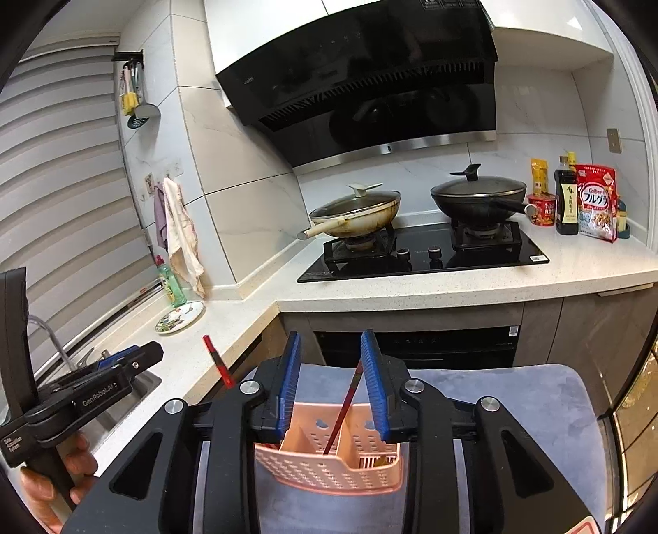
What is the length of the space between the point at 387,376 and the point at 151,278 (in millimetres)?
1136

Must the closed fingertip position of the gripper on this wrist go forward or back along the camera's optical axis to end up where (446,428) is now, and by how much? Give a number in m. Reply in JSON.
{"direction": "back", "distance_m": 0.071}

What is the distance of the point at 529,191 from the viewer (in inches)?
31.14

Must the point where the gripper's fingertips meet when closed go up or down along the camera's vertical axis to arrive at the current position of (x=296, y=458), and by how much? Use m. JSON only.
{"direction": "down", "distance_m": 0.141}

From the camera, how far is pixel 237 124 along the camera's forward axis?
30.91 inches

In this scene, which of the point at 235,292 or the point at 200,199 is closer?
the point at 200,199

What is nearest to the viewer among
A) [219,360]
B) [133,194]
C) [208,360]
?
[219,360]

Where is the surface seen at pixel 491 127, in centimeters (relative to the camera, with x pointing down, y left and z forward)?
(-55.3, -59.8, 69.0)

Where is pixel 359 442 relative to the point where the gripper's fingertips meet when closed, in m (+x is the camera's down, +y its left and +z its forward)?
(0.171, -0.034, 0.140)

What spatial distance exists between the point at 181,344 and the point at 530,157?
56.36 inches

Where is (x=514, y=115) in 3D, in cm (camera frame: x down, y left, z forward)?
(-65.3, -74.6, 67.2)

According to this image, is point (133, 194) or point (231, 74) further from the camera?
point (133, 194)

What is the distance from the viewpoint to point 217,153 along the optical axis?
2.327 ft

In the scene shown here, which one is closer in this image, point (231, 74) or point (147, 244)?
point (231, 74)

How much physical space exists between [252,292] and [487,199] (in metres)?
0.765

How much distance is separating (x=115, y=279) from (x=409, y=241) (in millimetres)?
1149

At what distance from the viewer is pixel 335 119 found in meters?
0.825

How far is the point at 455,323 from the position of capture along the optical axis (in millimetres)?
568

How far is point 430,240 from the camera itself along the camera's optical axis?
2.704 feet

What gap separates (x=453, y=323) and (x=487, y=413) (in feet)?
1.880

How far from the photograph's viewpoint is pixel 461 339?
0.586 metres

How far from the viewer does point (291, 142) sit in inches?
37.13

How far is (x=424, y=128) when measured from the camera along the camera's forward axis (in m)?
0.788

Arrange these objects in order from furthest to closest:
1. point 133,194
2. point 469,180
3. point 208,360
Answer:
1. point 133,194
2. point 469,180
3. point 208,360

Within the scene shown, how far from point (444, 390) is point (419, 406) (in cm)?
37.5

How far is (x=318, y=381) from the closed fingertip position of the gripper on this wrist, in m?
0.386

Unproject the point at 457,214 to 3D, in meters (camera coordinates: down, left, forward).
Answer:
(-0.180, -0.367, 0.662)
